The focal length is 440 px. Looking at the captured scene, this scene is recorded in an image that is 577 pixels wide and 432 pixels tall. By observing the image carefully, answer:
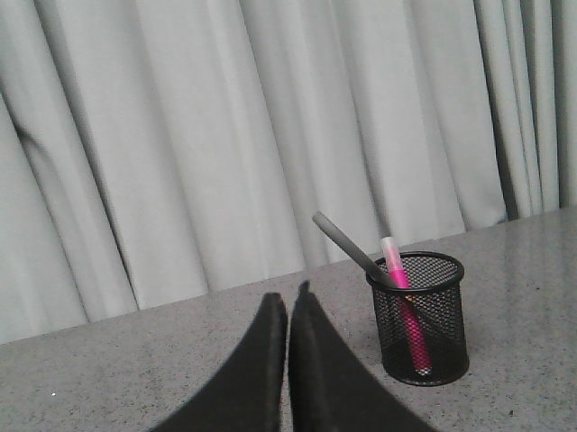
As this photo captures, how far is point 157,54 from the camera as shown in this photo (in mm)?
624

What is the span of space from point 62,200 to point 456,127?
0.620 m

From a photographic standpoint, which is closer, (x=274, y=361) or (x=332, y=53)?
(x=274, y=361)

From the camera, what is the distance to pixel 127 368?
51.7 centimetres

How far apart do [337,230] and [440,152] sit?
1.336 ft

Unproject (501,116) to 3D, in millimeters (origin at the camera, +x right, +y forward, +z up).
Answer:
(361, 761, 139)

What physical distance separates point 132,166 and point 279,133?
0.220 m

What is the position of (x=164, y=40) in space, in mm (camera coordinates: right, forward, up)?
(-173, 623, 219)

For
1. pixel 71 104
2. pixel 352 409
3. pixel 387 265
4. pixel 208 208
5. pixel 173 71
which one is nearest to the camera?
pixel 352 409

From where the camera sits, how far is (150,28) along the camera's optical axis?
61.5 centimetres

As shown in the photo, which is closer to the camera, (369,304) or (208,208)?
(369,304)

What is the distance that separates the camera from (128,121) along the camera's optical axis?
0.590 metres

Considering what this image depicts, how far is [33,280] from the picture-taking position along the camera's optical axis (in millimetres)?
608

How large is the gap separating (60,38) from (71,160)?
15.4cm

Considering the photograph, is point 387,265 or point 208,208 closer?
point 387,265

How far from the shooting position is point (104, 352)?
56.3 centimetres

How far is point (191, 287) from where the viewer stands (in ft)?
2.204

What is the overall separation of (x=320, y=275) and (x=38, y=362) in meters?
0.391

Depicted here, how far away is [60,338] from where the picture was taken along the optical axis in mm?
618

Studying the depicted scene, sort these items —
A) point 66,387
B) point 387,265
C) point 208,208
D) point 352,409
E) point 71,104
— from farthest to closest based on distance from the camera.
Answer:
1. point 208,208
2. point 71,104
3. point 66,387
4. point 387,265
5. point 352,409

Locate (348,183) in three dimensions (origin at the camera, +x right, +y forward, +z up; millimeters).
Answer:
(93, 694, 24)

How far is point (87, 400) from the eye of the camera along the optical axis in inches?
18.49

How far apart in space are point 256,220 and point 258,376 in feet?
1.938
